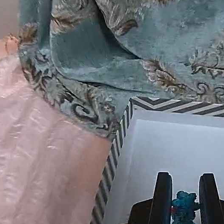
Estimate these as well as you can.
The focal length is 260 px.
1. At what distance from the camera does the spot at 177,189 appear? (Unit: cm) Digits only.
23.5
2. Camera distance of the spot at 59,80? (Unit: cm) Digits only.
33.5
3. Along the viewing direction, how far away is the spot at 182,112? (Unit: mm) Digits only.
271
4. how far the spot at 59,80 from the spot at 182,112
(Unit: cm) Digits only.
16.3
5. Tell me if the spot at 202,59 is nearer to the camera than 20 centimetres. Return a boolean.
False
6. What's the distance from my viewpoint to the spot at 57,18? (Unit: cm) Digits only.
30.9
